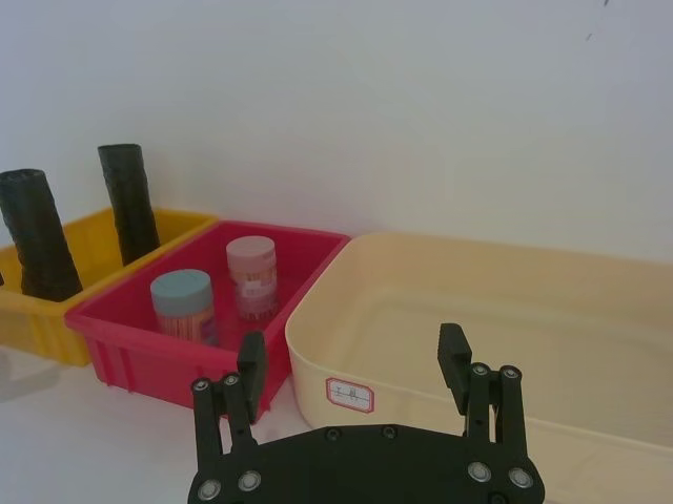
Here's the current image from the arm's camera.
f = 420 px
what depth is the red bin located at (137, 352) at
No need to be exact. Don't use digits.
thirty-two centimetres
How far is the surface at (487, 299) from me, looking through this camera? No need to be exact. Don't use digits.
forty-five centimetres
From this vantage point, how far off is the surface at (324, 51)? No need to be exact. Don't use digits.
forty-two centimetres
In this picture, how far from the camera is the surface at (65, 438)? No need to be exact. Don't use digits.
thirty-two centimetres
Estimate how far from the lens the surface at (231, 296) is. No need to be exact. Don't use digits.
forty-eight centimetres
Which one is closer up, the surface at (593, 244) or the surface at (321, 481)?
the surface at (321, 481)
